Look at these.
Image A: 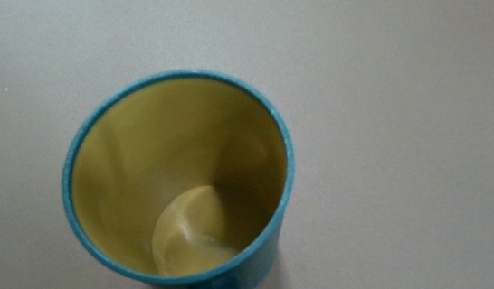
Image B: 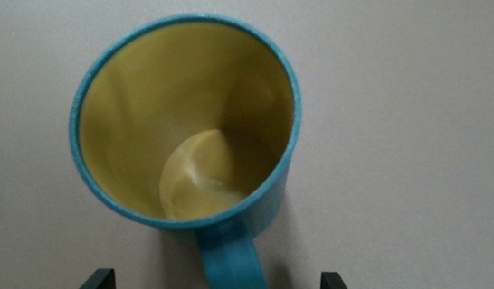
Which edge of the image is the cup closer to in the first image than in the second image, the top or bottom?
bottom
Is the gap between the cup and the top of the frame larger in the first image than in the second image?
yes
